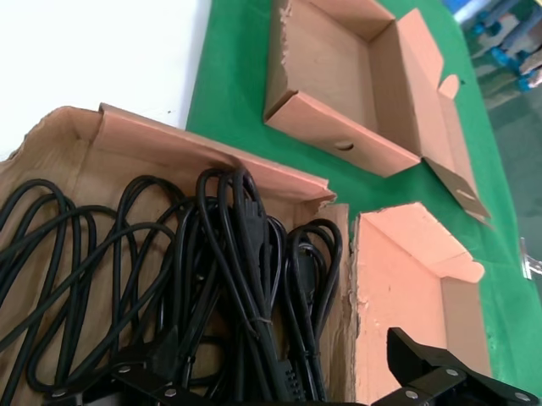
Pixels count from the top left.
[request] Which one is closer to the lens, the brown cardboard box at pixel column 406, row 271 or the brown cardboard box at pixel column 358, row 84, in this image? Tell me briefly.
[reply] The brown cardboard box at pixel column 406, row 271 is nearer the lens.
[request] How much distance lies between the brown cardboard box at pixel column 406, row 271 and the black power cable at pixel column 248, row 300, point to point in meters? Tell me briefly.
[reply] Estimated: 0.212 m.
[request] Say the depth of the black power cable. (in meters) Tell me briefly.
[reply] 0.194 m from the camera.
